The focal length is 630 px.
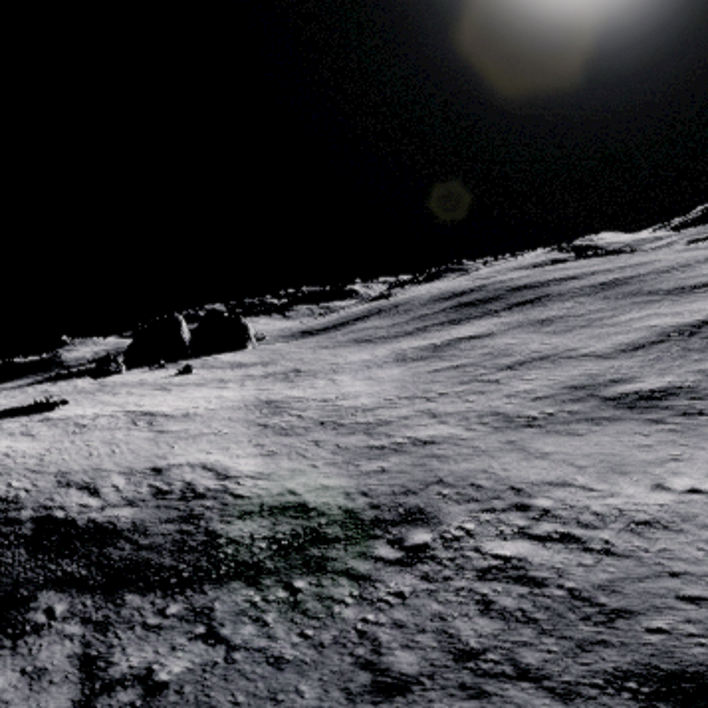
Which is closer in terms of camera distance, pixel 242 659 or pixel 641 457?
pixel 242 659

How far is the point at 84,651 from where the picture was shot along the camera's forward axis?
21104 millimetres

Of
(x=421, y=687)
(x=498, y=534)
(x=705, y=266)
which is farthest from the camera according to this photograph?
(x=705, y=266)

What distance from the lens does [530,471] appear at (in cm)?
2576

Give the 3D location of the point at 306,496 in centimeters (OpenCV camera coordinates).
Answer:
(-189, 605, 2894)

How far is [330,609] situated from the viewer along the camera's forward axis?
19.7 m

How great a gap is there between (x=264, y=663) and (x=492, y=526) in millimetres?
8290

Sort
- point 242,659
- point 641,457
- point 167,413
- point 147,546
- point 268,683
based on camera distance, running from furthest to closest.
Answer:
1. point 167,413
2. point 147,546
3. point 641,457
4. point 242,659
5. point 268,683

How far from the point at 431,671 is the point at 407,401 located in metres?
27.8

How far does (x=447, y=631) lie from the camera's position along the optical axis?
1702 cm

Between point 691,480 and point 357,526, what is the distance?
39.2 feet

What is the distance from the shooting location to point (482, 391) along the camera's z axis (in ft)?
134

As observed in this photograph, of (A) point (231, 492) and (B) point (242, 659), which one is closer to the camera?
(B) point (242, 659)

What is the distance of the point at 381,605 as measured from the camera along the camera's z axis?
1912cm

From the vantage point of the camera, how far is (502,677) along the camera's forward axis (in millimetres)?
14782

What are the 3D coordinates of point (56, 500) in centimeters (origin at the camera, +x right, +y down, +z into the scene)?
(-1386, 672, 3281)

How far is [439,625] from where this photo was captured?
17.4m

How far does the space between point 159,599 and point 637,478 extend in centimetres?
1687

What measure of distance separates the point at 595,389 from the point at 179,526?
22313 mm

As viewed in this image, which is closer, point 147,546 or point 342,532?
point 342,532

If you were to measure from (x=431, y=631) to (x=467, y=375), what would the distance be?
1248 inches

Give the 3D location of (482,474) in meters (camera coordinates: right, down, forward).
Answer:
(5.45, 4.90, 26.63)

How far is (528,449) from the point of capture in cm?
2823
